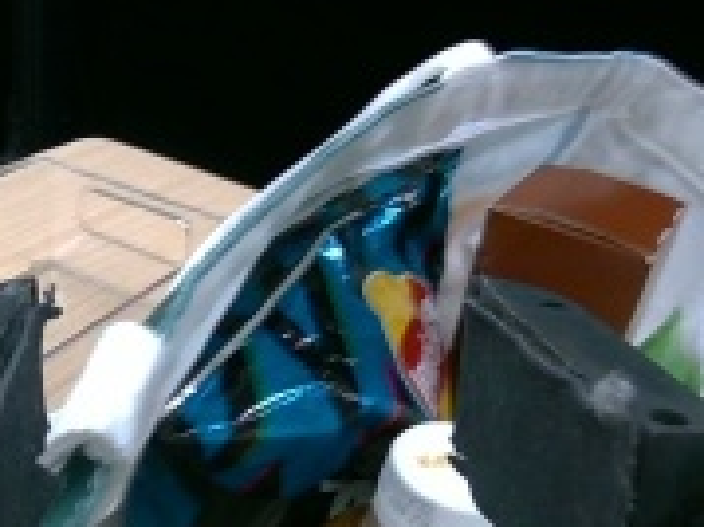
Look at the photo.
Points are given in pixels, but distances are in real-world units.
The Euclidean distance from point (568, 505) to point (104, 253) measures 0.54 metres.
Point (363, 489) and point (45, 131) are 1.45 metres apart.
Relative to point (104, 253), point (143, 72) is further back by 0.82 metres.
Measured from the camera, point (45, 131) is 1.52 metres away.
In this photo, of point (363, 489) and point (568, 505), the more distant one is point (363, 489).
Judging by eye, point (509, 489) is 0.10 metres from the camera.
